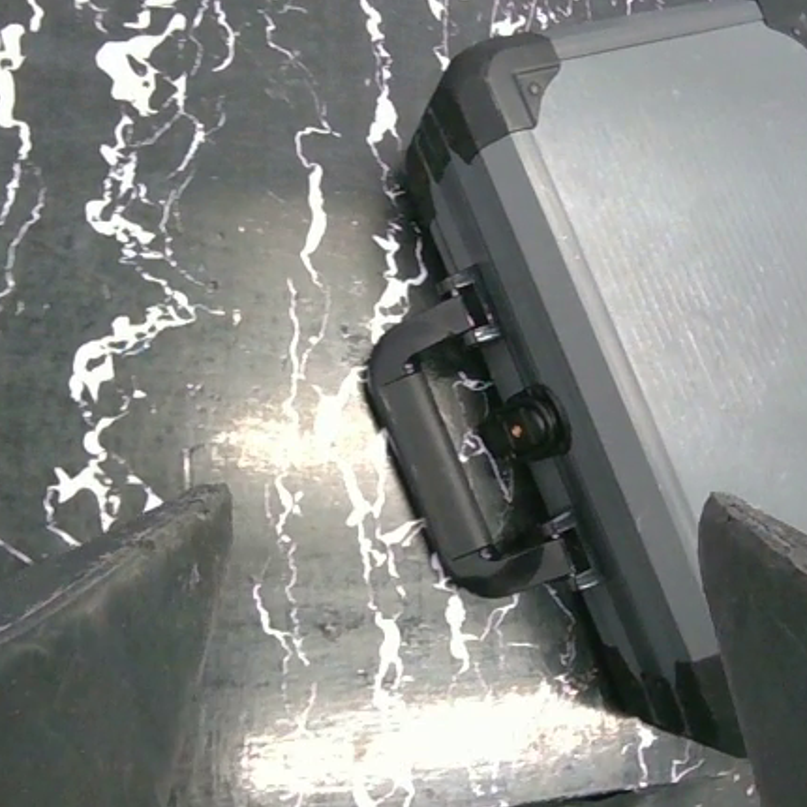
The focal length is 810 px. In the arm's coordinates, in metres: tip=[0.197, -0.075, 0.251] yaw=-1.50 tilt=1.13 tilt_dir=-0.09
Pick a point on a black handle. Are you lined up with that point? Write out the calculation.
Black handle: pixel (398, 383)
Going straight down, the gripper lands at: (298, 560)
Error right in the picture ~ 0.039 m
Error up in the picture ~ 0.080 m
Picture right, in the arm's axes = (cos(yaw), sin(yaw)) = (cos(-1.50), sin(-1.50)) = (0.071, -0.997)
Picture up, in the arm's axes = (-sin(yaw), cos(yaw)) = (0.997, 0.071)
Move = error right * picture right + error up * picture up = 0.039 * (0.071, -0.997) + 0.080 * (0.997, 0.071) = (0.083, -0.033) m
Target = tip + move = (0.197, -0.075) + (0.083, -0.033) = (0.280, -0.108) m
Distance to move = sqrt(0.083**2 + (-0.033)**2) = 0.089 m
Lined up (within 0.02 m)? 0.089 >= 0.02, so no
